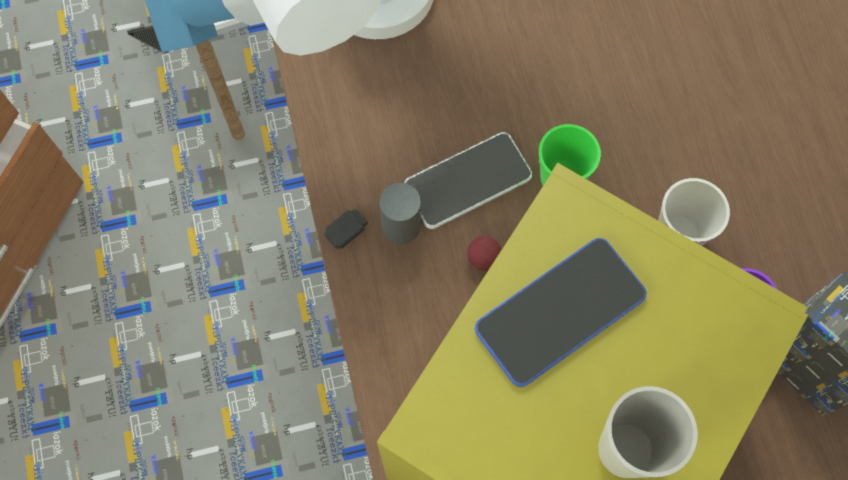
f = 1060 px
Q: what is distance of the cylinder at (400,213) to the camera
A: about 1.15 m
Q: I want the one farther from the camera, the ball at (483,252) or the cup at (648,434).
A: the ball
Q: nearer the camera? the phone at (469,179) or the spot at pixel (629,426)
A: the spot at pixel (629,426)
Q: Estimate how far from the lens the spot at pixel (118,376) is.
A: about 2.11 m
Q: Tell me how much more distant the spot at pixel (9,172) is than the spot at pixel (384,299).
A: about 0.71 m
